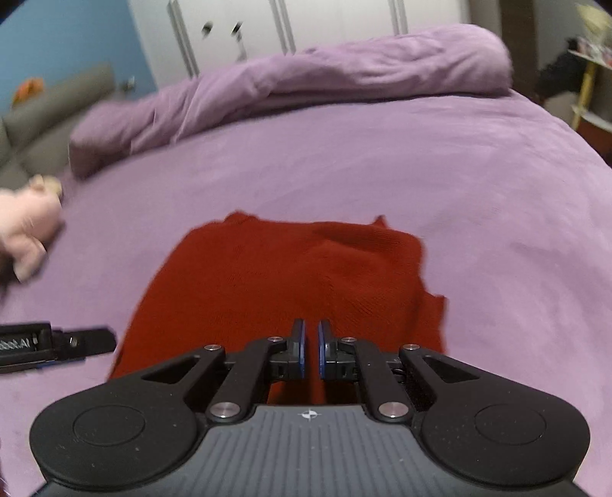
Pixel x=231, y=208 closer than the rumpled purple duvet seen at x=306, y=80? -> yes
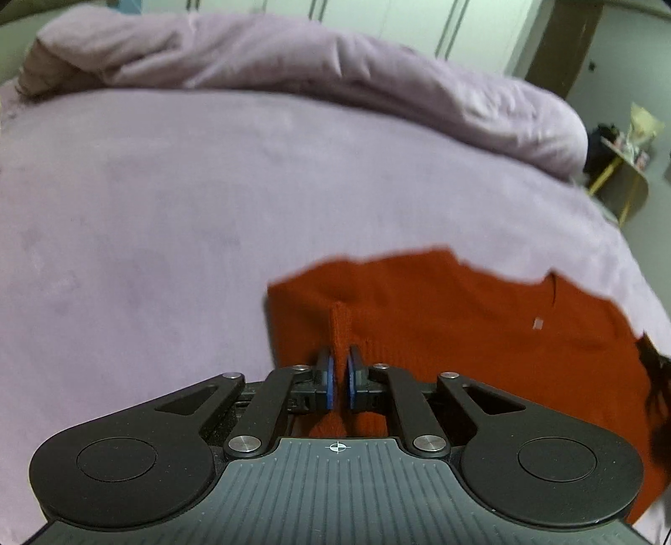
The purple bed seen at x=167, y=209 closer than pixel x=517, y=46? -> yes
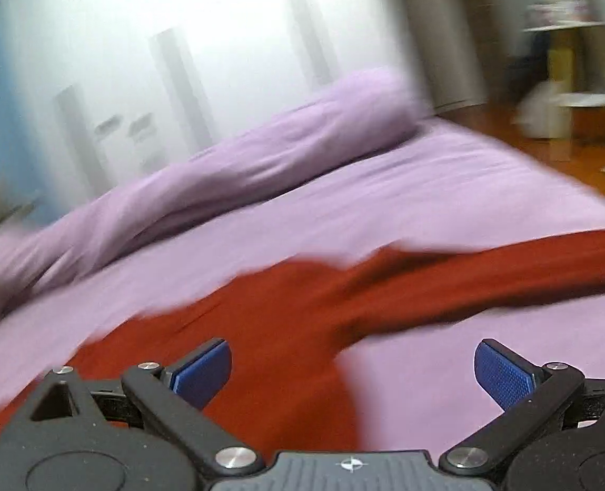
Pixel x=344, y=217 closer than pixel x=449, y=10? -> yes
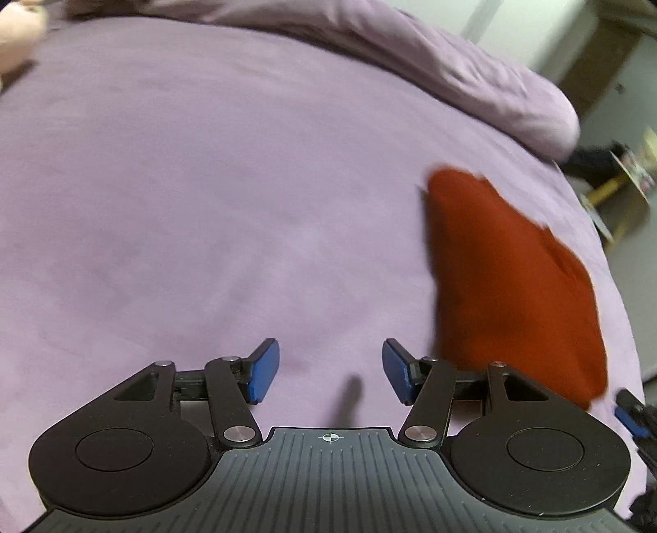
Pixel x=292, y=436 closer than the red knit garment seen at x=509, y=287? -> yes
